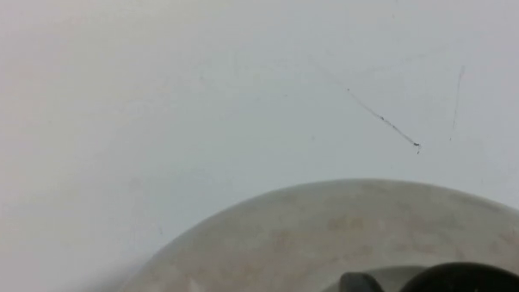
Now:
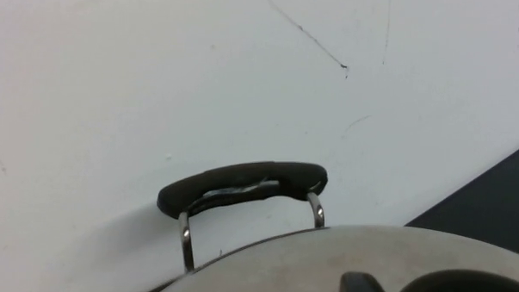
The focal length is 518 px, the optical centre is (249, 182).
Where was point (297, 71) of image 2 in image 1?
[377, 150]
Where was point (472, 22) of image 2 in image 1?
out of view
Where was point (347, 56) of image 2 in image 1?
[419, 136]
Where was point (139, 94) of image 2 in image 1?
[256, 174]
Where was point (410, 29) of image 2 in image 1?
[474, 111]
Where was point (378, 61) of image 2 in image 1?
[445, 139]
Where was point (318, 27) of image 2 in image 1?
[396, 116]
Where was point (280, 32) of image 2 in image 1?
[365, 122]
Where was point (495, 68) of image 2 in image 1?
out of view
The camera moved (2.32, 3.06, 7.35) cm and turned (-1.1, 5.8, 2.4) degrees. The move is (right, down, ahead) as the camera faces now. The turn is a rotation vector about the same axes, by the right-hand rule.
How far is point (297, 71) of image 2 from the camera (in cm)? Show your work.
In image 1: (377, 150)
Lens distortion: small
Corrected for the turn = (377, 150) rotated by (1.1, -5.8, -2.4) degrees = (321, 137)
Disparity in y = 137 − 71 = 66 px
Pixels from centre = 137 − 182 = -45 px
Depth = (focal length × move down − pixels from centre × move ahead) ÷ disparity = (518 × 3.06 − (-45) × 7.35) ÷ 66 = (1585.08 − (-330.75)) ÷ 66 = 1915.83 ÷ 66 = 29.0 cm
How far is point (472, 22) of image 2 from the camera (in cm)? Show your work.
In image 1: out of view, so can't triangulate
Estimated depth ≈ 36.7 cm
